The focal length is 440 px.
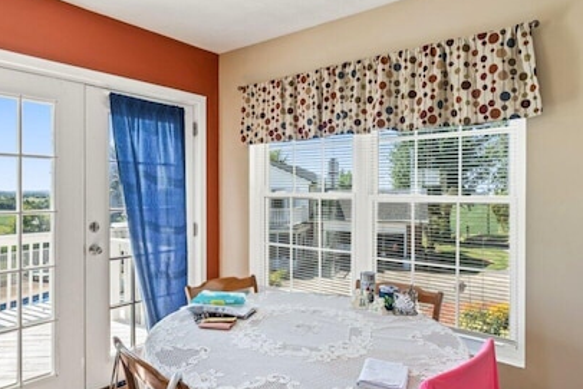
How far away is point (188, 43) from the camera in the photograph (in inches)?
132

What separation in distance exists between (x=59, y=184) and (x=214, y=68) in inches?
63.2

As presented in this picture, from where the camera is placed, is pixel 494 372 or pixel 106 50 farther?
pixel 106 50

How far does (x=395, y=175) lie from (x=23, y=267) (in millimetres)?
2270

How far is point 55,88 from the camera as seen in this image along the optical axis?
256 centimetres

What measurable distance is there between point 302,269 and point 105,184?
1479 mm

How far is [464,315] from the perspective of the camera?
8.25ft

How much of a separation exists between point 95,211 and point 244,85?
148 cm

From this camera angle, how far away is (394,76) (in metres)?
2.64

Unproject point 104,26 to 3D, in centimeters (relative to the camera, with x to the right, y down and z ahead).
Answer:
(-122, -109, 278)

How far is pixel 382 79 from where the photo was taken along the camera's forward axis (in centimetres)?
265

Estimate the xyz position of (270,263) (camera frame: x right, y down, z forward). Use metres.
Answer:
(-0.17, 0.53, 3.36)

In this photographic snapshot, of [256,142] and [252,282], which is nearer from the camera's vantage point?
[252,282]

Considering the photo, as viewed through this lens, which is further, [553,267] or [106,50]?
[106,50]

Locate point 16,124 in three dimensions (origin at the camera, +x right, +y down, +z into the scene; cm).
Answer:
(-155, -40, 239)

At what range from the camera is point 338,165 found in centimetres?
300

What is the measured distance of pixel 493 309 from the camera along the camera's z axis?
2435mm

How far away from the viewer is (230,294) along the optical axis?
2154 millimetres

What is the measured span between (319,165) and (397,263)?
0.85m

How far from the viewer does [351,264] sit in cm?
292

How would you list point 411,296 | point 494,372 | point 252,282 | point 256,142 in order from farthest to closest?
1. point 256,142
2. point 252,282
3. point 411,296
4. point 494,372

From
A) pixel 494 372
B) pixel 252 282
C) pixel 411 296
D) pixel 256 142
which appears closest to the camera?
pixel 494 372

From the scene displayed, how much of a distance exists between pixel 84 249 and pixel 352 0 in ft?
7.42
